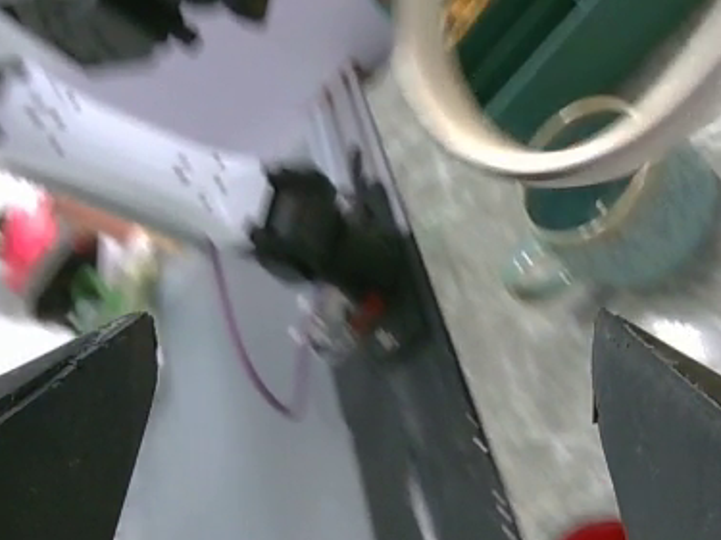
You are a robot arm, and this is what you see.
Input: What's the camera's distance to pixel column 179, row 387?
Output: 36.4 inches.
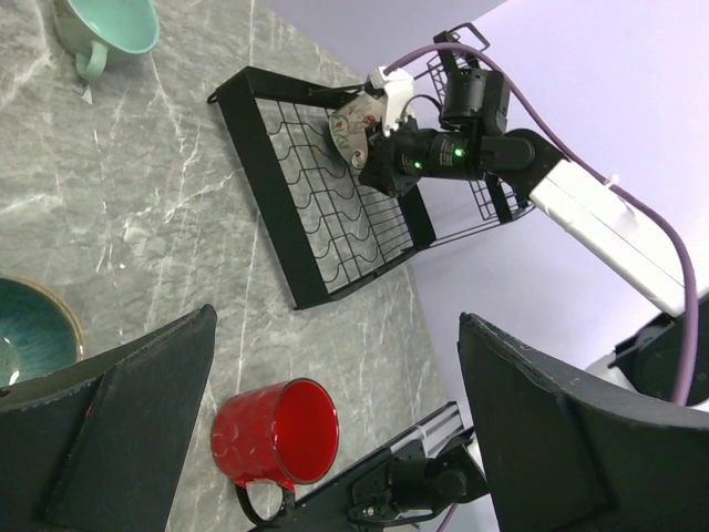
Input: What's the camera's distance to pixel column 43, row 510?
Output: 2.8 inches.
